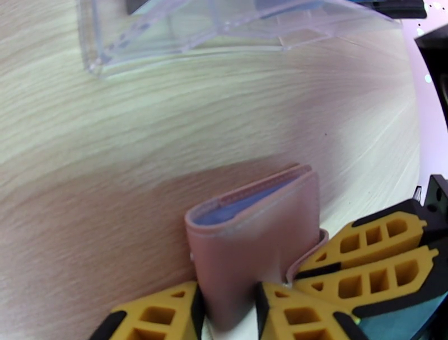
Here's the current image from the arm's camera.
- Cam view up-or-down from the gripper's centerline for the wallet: Up
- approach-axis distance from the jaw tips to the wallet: 0.6 cm
